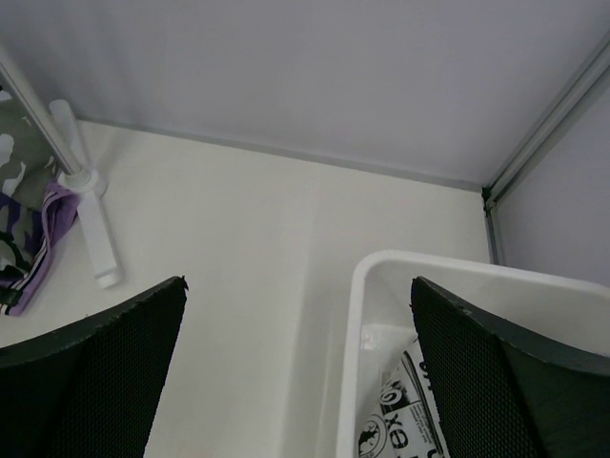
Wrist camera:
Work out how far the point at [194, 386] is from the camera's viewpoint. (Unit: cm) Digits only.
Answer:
43
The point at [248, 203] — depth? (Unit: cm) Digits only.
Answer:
58
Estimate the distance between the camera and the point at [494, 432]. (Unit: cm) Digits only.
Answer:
9
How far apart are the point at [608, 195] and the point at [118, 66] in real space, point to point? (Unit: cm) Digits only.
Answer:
69
